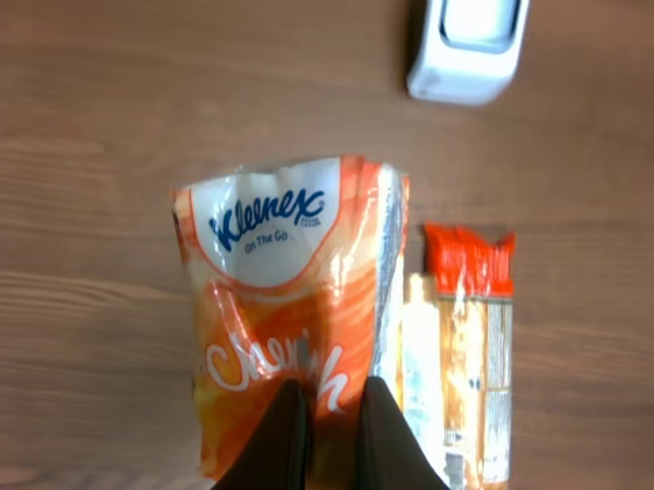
How far is point [293, 377] to point [141, 327] in m? Roughly is fine. Leave out the unit.
0.34
Roughly how much farther back than point [75, 384] is point [403, 170] in m? Roughly is fine. Leave out the unit.
0.06
Quick one: point [369, 199] or point [553, 443], which is farther out from the camera?
point [553, 443]
I'm trying to tell which is farther from the camera, point [141, 327] or point [214, 381].
point [141, 327]
How far is point [293, 377] from where the picture was taken in m? Roughly is fine. Leave out the unit.
0.09
how far point [403, 170] from point [75, 384]
Use m. Roughly is fine. Leave out the unit.
0.36
